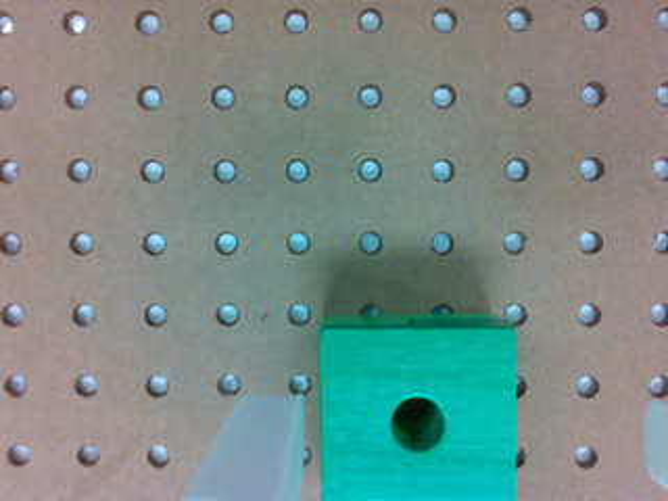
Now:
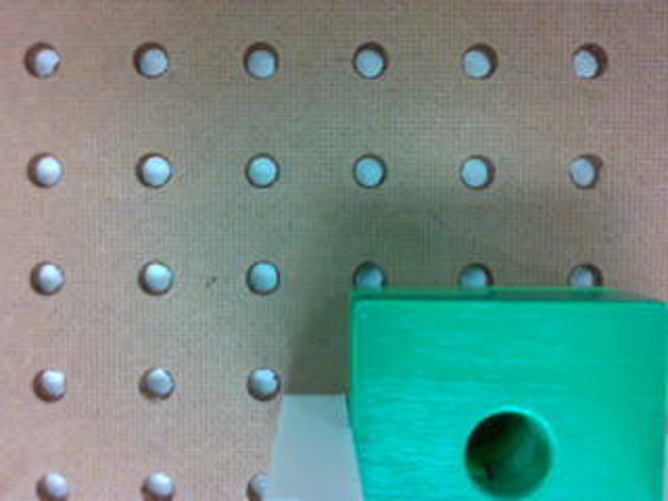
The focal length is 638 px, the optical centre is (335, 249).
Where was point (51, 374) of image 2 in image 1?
[157, 378]
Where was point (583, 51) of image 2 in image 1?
[513, 161]
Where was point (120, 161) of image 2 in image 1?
[204, 238]
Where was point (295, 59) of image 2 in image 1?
[320, 169]
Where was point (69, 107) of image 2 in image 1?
[171, 202]
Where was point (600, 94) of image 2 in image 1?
[523, 192]
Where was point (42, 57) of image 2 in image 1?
[152, 168]
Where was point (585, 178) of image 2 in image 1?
[515, 247]
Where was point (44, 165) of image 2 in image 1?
[154, 240]
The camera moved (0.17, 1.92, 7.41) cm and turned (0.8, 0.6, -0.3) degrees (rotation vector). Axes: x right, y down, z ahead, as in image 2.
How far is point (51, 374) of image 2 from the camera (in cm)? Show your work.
Same point in image 1: (157, 378)
Lens distortion: small
Without the rotation = (157, 378) rotated by (-0.8, -0.6, 0.3) degrees = (149, 387)
Shift in x = 149 - 51 = 98 px
Pixels from centre = 149 - 335 = -186 px
Depth = (focal length * move right - pixels from centre * move ahead) / shift = (638 * 0.17 - (-186) * 7.41) / 98 = (108.46 - (-1378.26)) / 98 = 1486.72 / 98 = 15.2 cm
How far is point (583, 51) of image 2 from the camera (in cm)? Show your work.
Same point in image 1: (513, 161)
Lens distortion: small
Without the rotation = (513, 161) rotated by (-0.8, -0.6, 0.3) degrees = (506, 171)
Shift in y = 171 - 51 = 120 px
Pixels from centre = 171 - 249 = -78 px
Depth = (focal length * move down - pixels from centre * move ahead) / shift = (638 * 1.92 - (-78) * 7.41) / 120 = (1224.96 - (-577.98)) / 120 = 1802.94 / 120 = 15.0 cm
